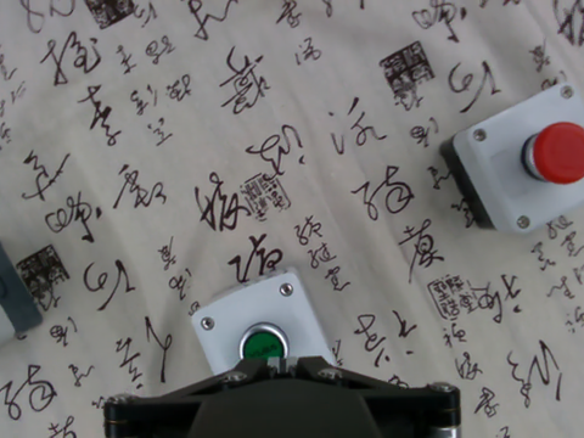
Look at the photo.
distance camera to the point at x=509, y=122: 33 cm.
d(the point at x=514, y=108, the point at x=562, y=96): 3 cm.
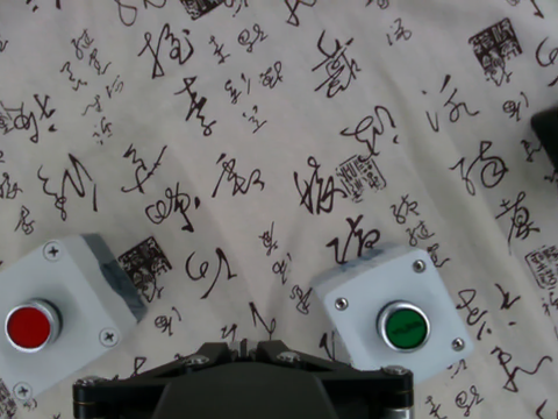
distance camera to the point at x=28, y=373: 30 cm.
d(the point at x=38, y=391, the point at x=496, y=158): 35 cm.
